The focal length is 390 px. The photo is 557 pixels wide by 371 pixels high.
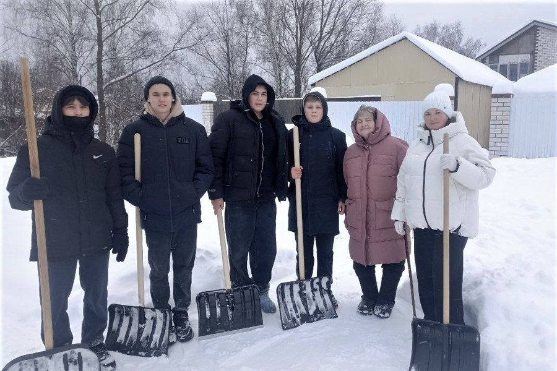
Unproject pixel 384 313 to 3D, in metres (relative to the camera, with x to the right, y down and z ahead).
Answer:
(0.87, 1.06, 3.23)

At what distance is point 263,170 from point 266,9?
2234cm

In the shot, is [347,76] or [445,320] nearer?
[445,320]

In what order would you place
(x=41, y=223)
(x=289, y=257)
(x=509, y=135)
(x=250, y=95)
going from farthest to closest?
(x=509, y=135) → (x=289, y=257) → (x=250, y=95) → (x=41, y=223)

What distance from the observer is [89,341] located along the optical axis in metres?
2.65

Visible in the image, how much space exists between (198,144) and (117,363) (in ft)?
5.39

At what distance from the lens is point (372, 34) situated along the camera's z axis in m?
28.5

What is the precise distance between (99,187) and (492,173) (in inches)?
98.6

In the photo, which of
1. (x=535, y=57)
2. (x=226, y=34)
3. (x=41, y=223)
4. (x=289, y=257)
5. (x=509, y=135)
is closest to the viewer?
(x=41, y=223)

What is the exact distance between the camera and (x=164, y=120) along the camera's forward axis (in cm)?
293

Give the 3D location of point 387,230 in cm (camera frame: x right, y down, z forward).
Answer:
(86, 36, 311)

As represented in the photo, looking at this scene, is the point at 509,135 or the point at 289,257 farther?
the point at 509,135

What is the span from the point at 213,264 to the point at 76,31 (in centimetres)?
1308

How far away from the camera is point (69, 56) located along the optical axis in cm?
1390

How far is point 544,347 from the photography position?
2.25 meters

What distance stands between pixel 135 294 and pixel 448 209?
2.79m

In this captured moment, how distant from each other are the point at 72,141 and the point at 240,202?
1.32 m

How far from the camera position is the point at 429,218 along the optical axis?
8.52 feet

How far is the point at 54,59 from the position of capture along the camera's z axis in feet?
44.8

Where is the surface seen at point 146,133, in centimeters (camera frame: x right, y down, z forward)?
(-96, -38, 287)

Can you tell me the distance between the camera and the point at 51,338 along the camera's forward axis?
7.43ft

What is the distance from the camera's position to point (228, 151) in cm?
318
